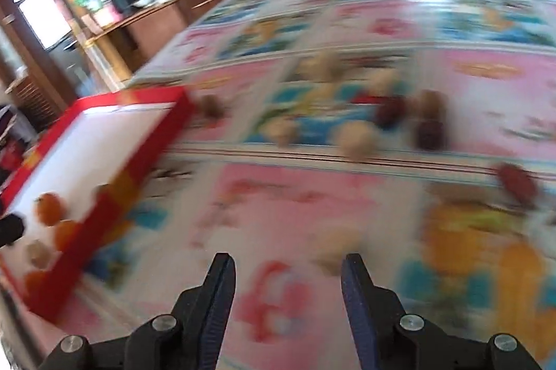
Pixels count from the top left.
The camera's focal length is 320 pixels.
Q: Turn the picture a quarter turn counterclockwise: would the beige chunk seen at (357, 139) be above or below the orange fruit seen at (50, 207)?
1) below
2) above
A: 2) above
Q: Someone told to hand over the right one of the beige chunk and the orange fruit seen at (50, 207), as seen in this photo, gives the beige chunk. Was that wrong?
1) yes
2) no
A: 2) no
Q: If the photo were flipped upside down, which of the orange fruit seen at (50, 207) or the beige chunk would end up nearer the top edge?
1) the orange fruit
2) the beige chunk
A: 1) the orange fruit
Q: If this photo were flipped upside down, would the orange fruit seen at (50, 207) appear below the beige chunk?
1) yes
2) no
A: 2) no
